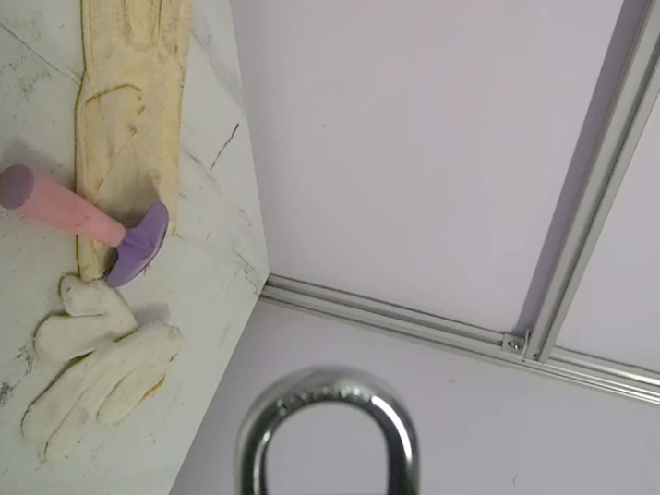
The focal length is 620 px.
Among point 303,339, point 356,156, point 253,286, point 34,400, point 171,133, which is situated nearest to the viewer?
point 34,400

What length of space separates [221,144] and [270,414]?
56.7 cm

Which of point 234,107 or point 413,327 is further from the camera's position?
point 413,327

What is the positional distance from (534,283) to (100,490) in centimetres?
53.6

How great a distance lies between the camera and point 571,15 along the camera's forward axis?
527 millimetres

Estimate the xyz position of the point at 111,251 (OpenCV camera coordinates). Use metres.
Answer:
(-0.163, 0.002, 0.466)

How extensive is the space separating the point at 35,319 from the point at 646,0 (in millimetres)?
512

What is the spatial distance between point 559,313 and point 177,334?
0.46 meters

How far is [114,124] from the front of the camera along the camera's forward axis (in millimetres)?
440

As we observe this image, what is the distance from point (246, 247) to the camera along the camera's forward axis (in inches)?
30.96

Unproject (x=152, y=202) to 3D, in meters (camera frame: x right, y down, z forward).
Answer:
(-0.149, -0.036, 0.522)

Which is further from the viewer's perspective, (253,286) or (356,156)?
(253,286)

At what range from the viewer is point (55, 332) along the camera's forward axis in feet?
1.44

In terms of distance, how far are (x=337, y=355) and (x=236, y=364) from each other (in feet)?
0.46

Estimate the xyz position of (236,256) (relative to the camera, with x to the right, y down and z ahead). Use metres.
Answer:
(-0.113, 0.008, 0.757)

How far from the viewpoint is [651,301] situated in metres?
0.73

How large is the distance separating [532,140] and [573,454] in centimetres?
39.5

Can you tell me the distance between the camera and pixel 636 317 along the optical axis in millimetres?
756

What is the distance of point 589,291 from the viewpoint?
2.455 feet

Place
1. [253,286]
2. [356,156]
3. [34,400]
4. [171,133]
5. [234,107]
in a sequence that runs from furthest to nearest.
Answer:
[253,286] > [356,156] > [234,107] > [171,133] > [34,400]

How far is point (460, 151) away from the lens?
670mm

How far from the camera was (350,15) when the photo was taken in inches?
23.26

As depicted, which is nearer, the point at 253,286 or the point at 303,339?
the point at 253,286
